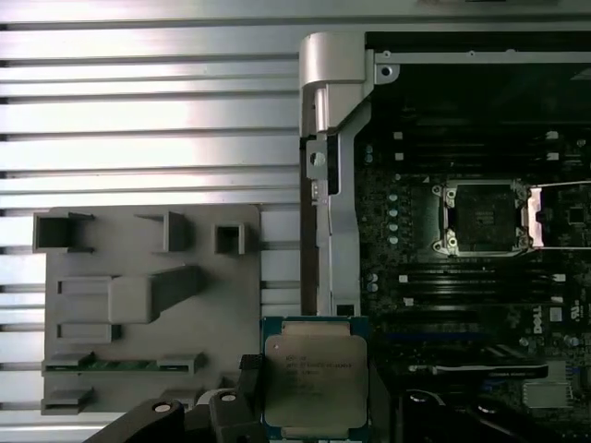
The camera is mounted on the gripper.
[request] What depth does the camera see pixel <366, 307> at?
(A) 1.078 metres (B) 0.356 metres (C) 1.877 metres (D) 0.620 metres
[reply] (B)
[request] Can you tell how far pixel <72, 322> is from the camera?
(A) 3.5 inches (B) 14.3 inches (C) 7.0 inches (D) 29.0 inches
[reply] (B)
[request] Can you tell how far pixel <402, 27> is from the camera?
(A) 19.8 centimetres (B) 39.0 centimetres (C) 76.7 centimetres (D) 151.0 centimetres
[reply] (B)
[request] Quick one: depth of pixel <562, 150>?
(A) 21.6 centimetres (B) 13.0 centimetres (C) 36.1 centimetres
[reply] (C)
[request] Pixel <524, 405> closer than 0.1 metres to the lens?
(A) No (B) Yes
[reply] (A)
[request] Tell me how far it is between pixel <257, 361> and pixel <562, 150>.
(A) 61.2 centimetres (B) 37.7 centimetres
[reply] (B)
